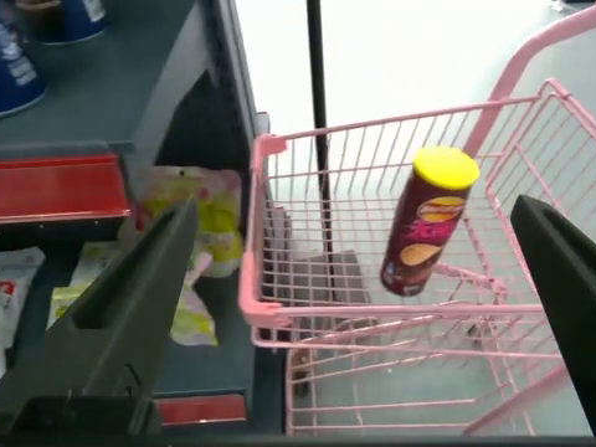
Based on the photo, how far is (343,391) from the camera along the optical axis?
99.9cm

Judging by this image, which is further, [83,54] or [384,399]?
[384,399]

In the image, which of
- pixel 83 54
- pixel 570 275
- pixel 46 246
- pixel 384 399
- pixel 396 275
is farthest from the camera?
pixel 384 399

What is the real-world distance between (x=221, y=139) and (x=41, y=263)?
0.399 m

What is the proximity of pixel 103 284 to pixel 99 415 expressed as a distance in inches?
1.30

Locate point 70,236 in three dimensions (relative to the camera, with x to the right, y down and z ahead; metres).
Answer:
(-0.397, 0.023, 0.726)

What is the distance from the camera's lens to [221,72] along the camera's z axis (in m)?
0.517

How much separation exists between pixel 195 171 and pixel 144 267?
50.0 centimetres

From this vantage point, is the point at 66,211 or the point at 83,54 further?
the point at 83,54

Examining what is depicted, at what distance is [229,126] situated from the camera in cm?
57.9

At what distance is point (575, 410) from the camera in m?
0.928

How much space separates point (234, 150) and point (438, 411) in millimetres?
787

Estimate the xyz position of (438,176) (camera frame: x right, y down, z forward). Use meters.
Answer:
(0.145, -0.048, 0.410)

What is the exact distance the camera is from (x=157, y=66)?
322 millimetres

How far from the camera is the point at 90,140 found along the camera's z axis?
0.250 metres

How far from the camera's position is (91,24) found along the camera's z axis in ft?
1.192

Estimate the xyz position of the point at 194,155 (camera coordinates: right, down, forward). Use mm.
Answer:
(-155, -101, 615)

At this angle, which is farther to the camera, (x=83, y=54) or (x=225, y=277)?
(x=225, y=277)

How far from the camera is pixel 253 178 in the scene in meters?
0.534

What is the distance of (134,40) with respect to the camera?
14.46 inches

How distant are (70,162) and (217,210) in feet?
1.152

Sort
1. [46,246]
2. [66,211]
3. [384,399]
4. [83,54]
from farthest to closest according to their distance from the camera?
[384,399] > [46,246] > [83,54] > [66,211]

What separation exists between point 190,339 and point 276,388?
397mm
